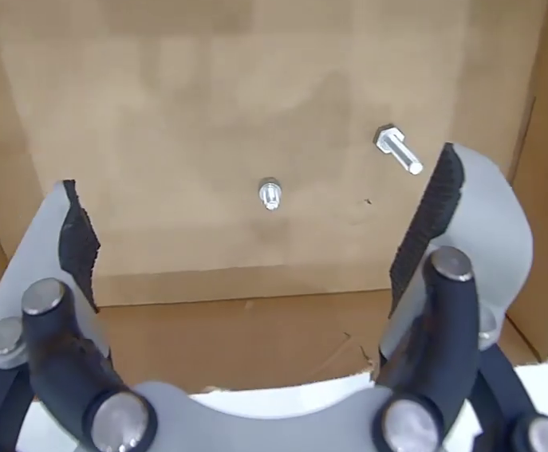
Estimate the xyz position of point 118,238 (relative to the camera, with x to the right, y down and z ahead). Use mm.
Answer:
(-93, 8, 225)

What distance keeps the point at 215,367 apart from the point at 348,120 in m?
0.148

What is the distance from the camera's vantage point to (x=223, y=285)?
0.823 ft

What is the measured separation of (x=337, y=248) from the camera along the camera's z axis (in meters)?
0.244

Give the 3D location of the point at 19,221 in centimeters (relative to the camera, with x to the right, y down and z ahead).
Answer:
(-14.4, -0.2, 21.3)

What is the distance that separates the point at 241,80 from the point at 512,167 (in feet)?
0.538

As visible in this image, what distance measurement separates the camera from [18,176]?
0.198 m

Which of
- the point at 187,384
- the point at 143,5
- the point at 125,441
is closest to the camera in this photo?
the point at 125,441

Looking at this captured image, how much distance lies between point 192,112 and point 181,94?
1.1cm

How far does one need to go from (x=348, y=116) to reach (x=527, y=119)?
0.101m

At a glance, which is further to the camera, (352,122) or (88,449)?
(352,122)

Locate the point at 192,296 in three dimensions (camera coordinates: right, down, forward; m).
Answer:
(-0.055, 0.045, 0.253)

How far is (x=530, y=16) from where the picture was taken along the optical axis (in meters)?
0.169

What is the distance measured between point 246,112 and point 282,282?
11.5cm

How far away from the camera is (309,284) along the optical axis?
0.256m

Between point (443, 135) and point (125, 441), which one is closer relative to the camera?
point (125, 441)

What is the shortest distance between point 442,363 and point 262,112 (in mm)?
149

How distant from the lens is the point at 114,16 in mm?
159

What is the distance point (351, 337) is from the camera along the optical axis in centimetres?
23.1

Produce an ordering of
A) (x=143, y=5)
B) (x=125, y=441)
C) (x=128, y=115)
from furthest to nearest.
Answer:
(x=128, y=115) → (x=143, y=5) → (x=125, y=441)

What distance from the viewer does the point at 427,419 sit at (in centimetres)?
6.1

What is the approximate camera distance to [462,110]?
0.196 m

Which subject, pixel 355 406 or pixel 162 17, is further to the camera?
pixel 162 17
